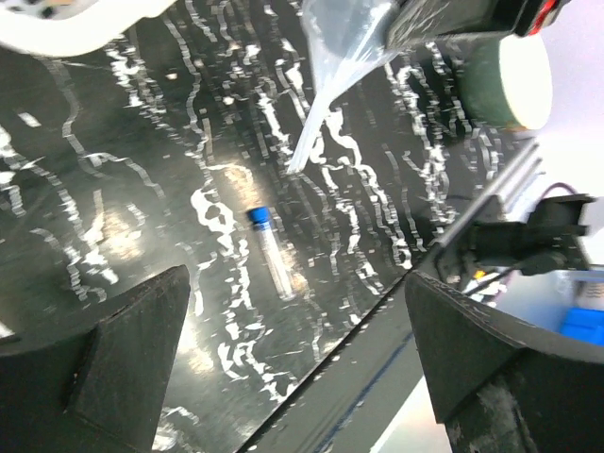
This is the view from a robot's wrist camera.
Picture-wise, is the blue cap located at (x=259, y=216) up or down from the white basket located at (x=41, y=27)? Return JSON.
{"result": "down"}

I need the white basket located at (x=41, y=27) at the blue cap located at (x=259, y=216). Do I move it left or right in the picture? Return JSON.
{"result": "right"}

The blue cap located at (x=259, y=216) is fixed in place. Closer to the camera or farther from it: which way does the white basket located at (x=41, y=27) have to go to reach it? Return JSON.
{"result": "farther"}

